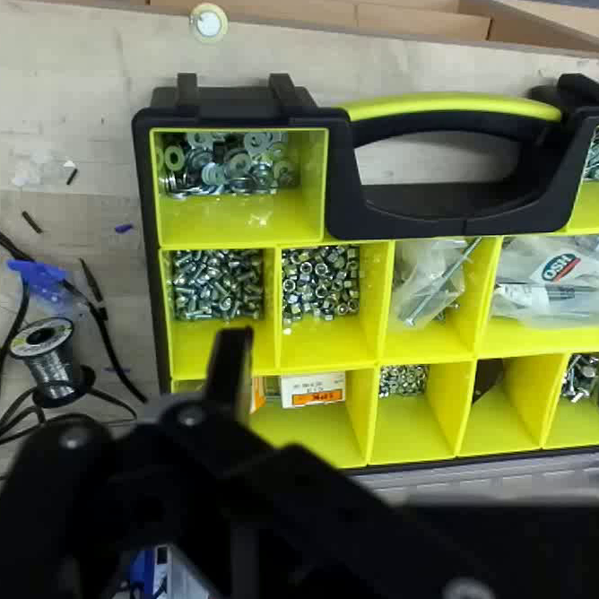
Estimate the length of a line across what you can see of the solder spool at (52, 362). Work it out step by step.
Physical size: about 7.5 cm
Endpoints: (35, 321), (70, 402)
Size in pixels = sqrt((70 - 35)^2 + (402 - 321)^2) = 88 px
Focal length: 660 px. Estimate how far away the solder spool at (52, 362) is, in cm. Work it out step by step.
Depth = focal length * physical size / size in pixels = 660 * 7.5 / 88 = 56.2 cm
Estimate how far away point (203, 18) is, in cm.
46.0
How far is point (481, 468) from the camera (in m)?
0.60
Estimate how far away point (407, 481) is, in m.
0.58
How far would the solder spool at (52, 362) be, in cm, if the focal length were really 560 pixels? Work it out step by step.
Depth = focal length * physical size / size in pixels = 560 * 7.5 / 88 = 47.7 cm
